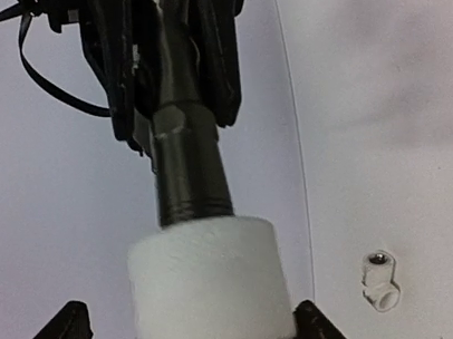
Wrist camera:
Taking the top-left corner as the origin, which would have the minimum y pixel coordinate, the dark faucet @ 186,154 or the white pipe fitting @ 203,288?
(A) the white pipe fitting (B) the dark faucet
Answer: B
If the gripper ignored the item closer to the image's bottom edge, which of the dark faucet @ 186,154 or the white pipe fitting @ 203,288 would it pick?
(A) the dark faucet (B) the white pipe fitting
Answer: A
